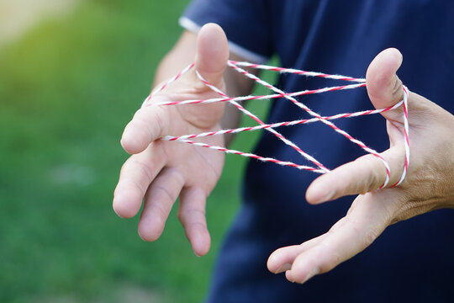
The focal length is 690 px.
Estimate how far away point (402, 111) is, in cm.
53.5
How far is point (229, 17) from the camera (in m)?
0.727
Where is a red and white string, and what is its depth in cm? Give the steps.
Location: (286, 124)
Opposite edges: (147, 98), (407, 131)
Size in the image = sqrt((407 - 147)^2 + (131 - 98)^2) = 262 px
Actual size ≈ 24.0 cm
Depth = focal length * actual size / size in the image = 690 * 24.0 / 262 = 63.2 cm
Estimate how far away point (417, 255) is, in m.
0.658
